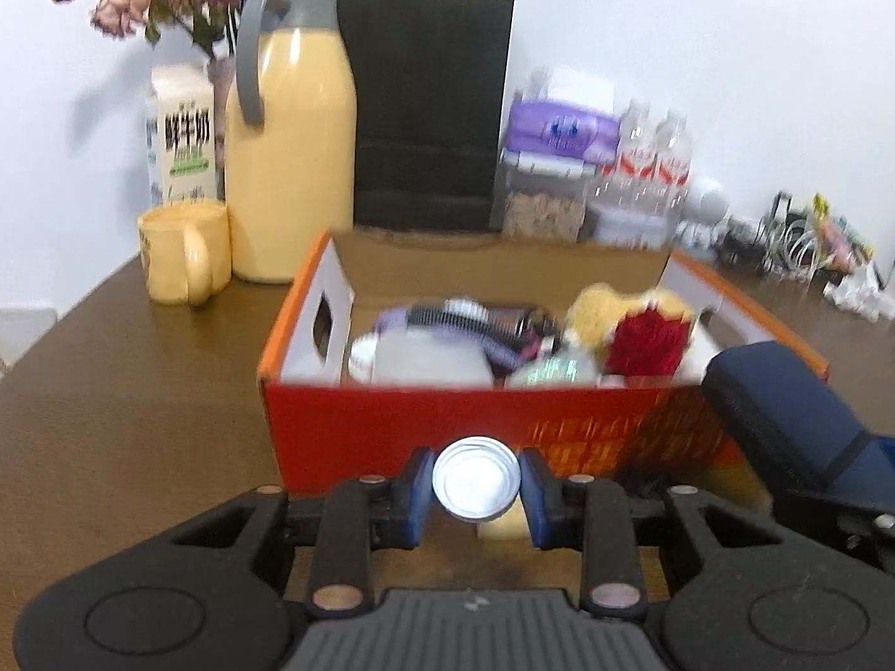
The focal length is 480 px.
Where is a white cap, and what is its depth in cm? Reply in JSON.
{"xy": [477, 487], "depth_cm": 13.3}
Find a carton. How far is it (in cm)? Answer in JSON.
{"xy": [181, 138], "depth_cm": 42.5}
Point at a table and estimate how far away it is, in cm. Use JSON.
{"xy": [133, 426], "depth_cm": 23.8}
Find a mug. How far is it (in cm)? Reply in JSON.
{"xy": [183, 252], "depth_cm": 36.2}
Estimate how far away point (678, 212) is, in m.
0.69
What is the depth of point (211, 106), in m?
0.44
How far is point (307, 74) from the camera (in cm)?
36.4
